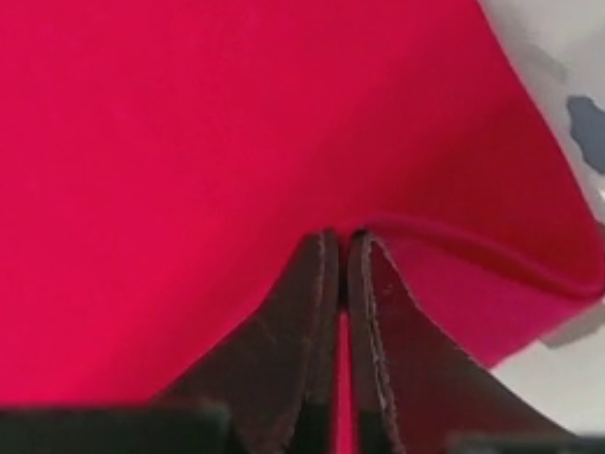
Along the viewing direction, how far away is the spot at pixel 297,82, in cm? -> 20.1 centimetres
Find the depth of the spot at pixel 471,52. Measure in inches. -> 7.3 inches
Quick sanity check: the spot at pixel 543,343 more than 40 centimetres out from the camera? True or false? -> False
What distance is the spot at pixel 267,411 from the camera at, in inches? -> 3.1 inches
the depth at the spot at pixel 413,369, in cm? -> 9.0 centimetres
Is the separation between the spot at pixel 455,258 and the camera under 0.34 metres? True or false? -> True
